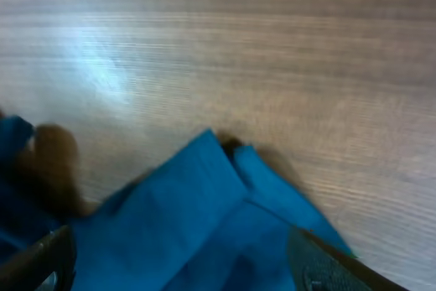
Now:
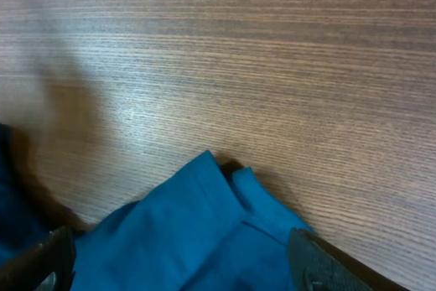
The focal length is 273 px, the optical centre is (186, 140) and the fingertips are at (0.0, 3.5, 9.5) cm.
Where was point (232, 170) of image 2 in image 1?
[232, 148]
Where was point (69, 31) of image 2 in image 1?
[65, 11]
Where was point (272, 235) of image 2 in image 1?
[273, 211]
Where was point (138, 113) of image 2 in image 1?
[138, 93]
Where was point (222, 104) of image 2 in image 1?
[223, 82]
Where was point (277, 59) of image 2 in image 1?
[278, 35]
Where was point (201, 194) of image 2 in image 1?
[203, 174]
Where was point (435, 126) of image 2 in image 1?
out of view
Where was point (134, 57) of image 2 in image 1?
[132, 36]
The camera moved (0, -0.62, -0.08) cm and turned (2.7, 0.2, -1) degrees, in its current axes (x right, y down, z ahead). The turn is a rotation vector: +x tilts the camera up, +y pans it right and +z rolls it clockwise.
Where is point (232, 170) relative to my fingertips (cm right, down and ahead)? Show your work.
Same point in image 1: (232, 148)
Lens distortion: small
With the camera's turn undone = (232, 148) rotated by (-2.7, -0.2, 1) degrees = (231, 162)
Disparity in y = 162 - 170 = -8 px, too small to triangulate
Depth ≈ 20.8 cm
Right of the camera = (x - centre x) * depth / focal length = (232 - 186) * 20.8 / 273 = 3.5 cm
Down from the camera = (y - centre y) * depth / focal length = (170 - 140) * 20.8 / 273 = 2.3 cm
From the fingertips = (right, down, depth) - fingertips = (3.5, 2.3, 20.8) - (0.0, 3.5, 9.5) = (3.5, -1.2, 11.3) cm
Would the fingertips close on that exact spot? no
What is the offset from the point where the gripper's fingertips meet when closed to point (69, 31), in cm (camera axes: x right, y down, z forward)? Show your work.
Same point in image 1: (65, 11)
Lens distortion: small
With the camera's turn undone = (65, 11) rotated by (-2.7, -0.2, 1) degrees = (69, 24)
Disparity in y = 24 - 31 = -7 px, too small to triangulate
Depth ≈ 25.7 cm
Right of the camera ≈ -11.2 cm
Down from the camera ≈ -10.3 cm
From the fingertips = (right, down, depth) - fingertips = (-11.2, -10.3, 25.7) - (0.0, 3.5, 9.5) = (-11.2, -13.8, 16.2) cm
Would the fingertips close on that exact spot? no
